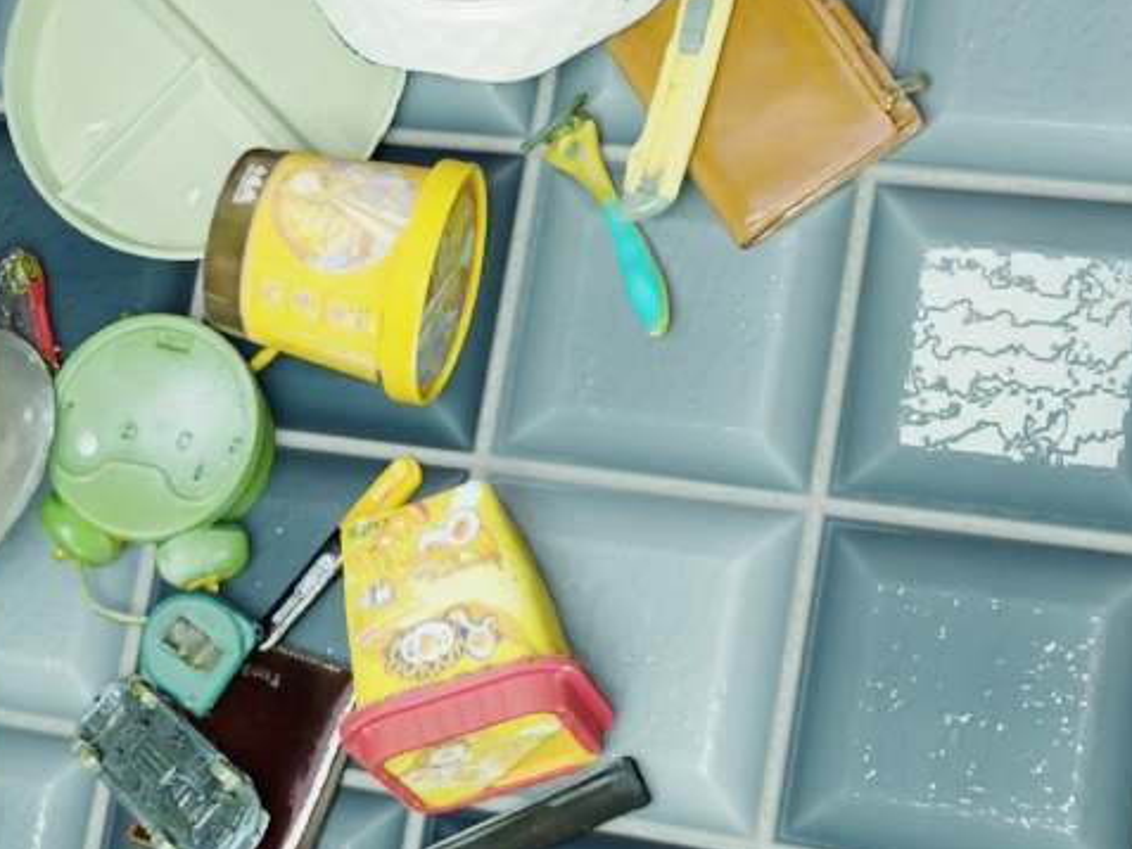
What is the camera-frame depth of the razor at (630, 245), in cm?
107.9
